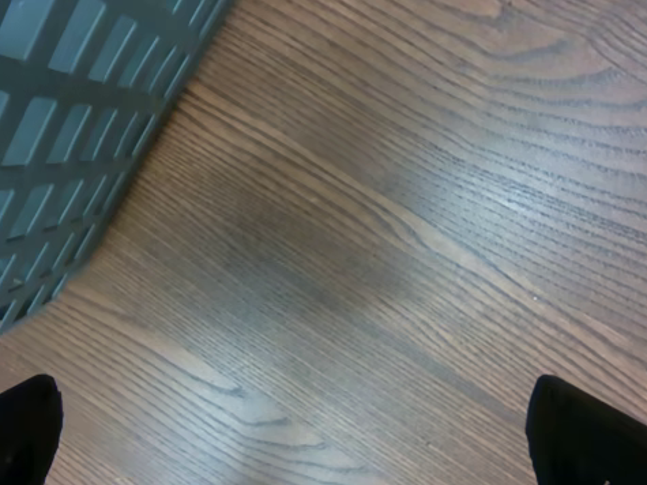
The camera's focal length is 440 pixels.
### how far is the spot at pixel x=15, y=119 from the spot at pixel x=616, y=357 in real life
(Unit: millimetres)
around 327mm

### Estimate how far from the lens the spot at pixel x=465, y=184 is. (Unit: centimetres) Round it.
around 27cm

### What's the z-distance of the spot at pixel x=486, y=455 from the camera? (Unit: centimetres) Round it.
around 30cm

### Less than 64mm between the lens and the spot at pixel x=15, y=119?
nope

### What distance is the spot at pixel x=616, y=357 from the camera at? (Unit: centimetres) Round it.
around 28cm

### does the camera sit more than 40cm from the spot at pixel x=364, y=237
nope

